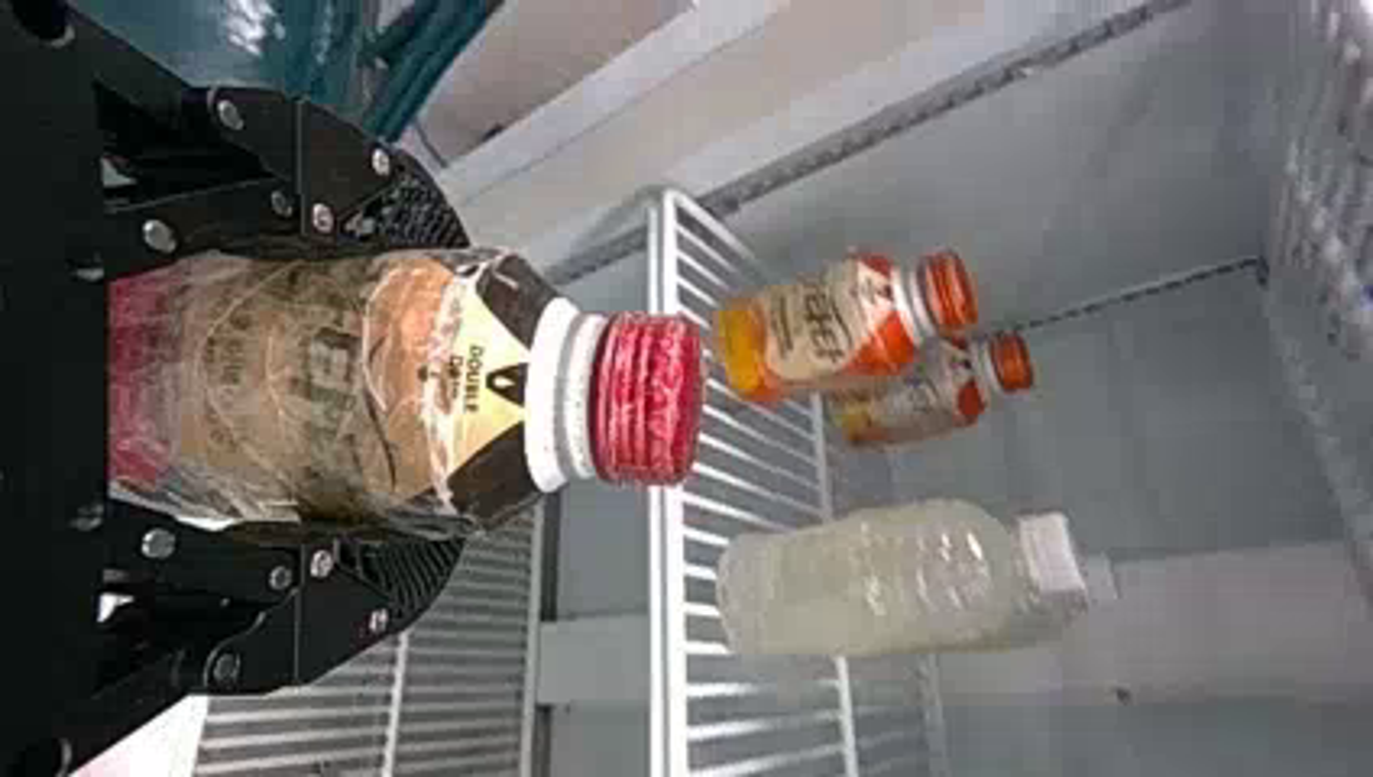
[request] Asked which side of the red cap seen at (646, 390) the bottle seen at (393, 383) is on, which answer would be the truth, right or left?
(A) left
(B) right
[reply] (A)
[request] If you packed items into a bag while scanning the picture left to right, would the red cap seen at (646, 390) go in after the bottle seen at (393, 383)?
(A) no
(B) yes
[reply] (B)
